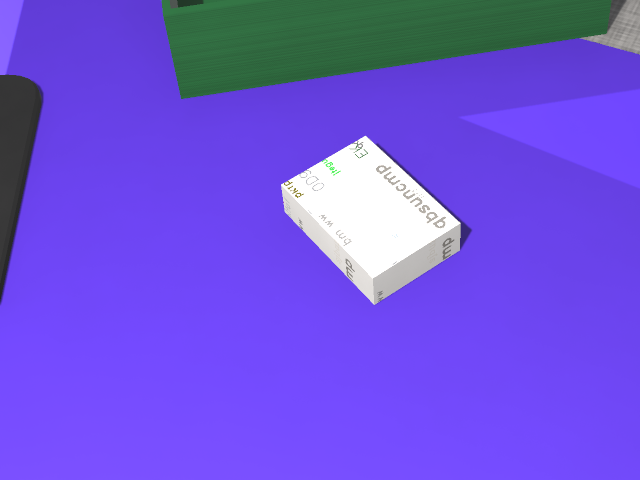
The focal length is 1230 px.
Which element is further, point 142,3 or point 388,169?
point 142,3

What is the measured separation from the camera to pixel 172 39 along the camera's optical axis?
80.5cm

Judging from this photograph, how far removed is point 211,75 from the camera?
0.834 m

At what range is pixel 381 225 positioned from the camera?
72.8 centimetres

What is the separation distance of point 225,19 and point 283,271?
17.5 cm

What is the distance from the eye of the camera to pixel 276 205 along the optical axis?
0.780 m

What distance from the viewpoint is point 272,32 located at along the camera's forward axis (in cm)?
81.3

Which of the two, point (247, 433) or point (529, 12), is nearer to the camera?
point (247, 433)

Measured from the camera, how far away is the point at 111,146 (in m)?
0.823

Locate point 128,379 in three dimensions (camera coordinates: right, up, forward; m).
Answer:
(-0.110, -0.080, 0.705)

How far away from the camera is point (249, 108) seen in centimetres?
83.7

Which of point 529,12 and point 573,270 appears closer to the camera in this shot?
point 573,270

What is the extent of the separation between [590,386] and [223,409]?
20.4cm

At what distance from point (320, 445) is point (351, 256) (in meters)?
0.114

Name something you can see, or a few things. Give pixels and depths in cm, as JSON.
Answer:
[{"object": "box", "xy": [371, 219], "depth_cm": 73.2}]

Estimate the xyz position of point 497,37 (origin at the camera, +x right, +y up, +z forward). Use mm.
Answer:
(122, 139, 846)

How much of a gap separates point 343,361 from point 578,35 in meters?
0.310

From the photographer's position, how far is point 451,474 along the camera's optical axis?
65.3 cm
